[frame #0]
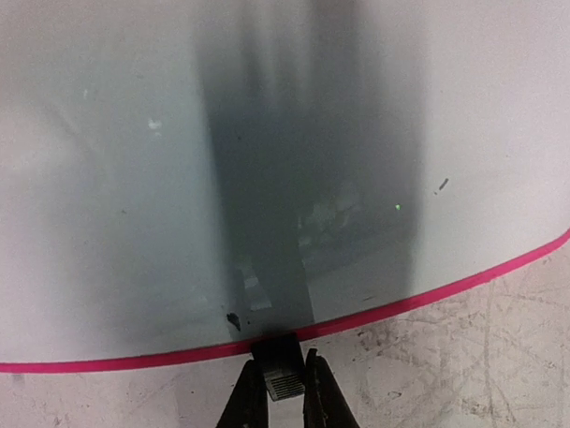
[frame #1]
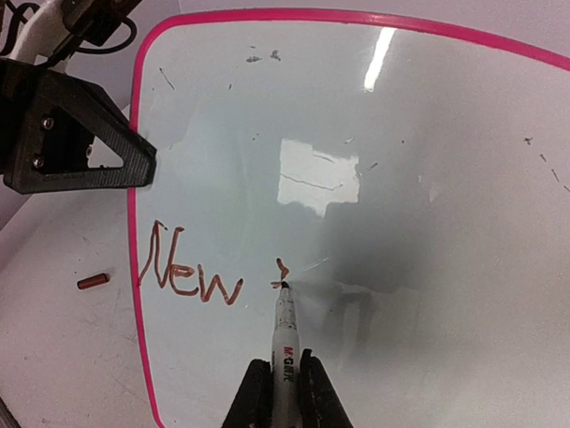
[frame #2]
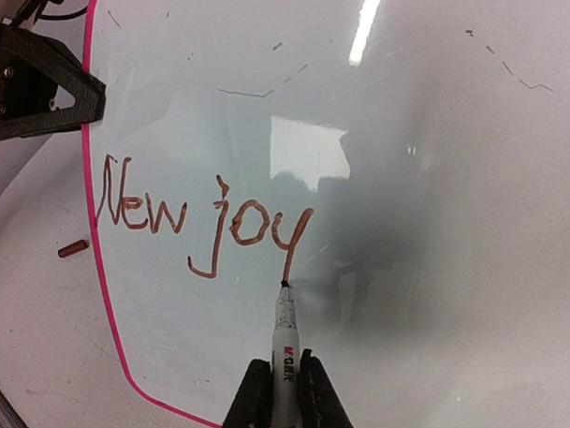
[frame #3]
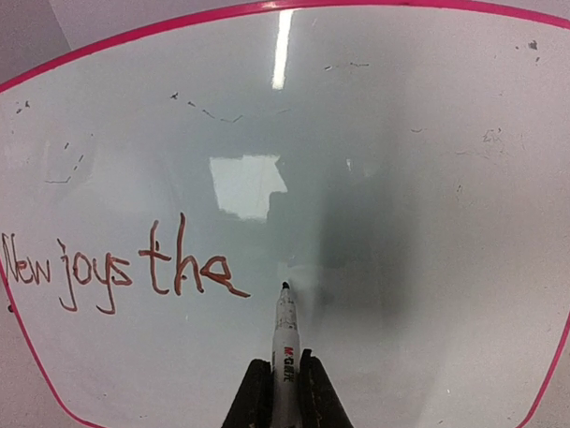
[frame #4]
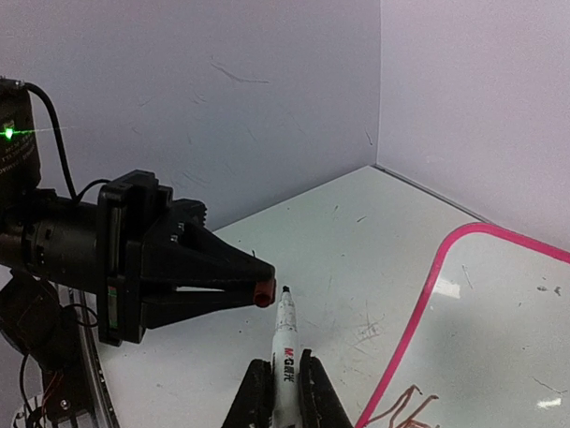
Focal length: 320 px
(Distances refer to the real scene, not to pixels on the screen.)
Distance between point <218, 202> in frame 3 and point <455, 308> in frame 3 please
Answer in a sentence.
The distance separating point <218, 202> in frame 3 and point <455, 308> in frame 3 is roughly 5.4 in.
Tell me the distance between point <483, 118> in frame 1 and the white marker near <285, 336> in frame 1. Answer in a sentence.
distance from point <483, 118> in frame 1 to the white marker near <285, 336> in frame 1 is roughly 4.5 in
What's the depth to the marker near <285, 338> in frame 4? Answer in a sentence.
Measured from the camera, the marker near <285, 338> in frame 4 is 4.3 in away.
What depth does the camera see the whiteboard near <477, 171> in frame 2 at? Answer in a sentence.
Seen from the camera, the whiteboard near <477, 171> in frame 2 lies at a depth of 4.4 in.
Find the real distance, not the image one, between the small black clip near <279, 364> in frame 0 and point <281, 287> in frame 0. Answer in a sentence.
In the real scene, the small black clip near <279, 364> in frame 0 and point <281, 287> in frame 0 are separated by 1.0 in, point to point.
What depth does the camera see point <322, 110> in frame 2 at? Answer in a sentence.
Looking through the camera, point <322, 110> in frame 2 is about 4.8 in away.
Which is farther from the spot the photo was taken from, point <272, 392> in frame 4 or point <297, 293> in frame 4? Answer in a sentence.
Between point <272, 392> in frame 4 and point <297, 293> in frame 4, the greater distance from the camera belongs to point <297, 293> in frame 4.
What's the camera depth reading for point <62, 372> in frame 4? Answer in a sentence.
From where the picture was taken, point <62, 372> in frame 4 is about 13.0 in away.
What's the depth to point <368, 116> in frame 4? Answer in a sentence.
Point <368, 116> in frame 4 sits 30.0 in from the camera.
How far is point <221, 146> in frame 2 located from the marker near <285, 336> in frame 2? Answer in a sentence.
From point <221, 146> in frame 2 to the marker near <285, 336> in frame 2 it is 3.2 in.
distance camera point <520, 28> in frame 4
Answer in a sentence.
The distance between the lens and point <520, 28> in frame 4 is 15.7 in.
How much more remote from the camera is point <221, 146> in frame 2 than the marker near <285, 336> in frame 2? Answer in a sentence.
Taking the marker near <285, 336> in frame 2 as the reference, point <221, 146> in frame 2 is farther away by 1.1 in.
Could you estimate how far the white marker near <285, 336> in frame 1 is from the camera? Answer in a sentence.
By my estimate, the white marker near <285, 336> in frame 1 is 4.4 in from the camera.
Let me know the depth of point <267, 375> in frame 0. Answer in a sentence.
The distance between the camera and point <267, 375> in frame 0 comes out to 3.7 in.
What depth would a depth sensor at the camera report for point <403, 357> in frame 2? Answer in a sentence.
Point <403, 357> in frame 2 lies at roughly 5.6 in from the camera.
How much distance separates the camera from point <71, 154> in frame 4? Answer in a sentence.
Point <71, 154> in frame 4 lies at roughly 16.7 in from the camera.
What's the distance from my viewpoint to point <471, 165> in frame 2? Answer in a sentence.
The z-distance from the camera to point <471, 165> in frame 2 is 4.4 in.
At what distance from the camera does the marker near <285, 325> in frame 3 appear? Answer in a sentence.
The marker near <285, 325> in frame 3 is at a depth of 4.4 in.
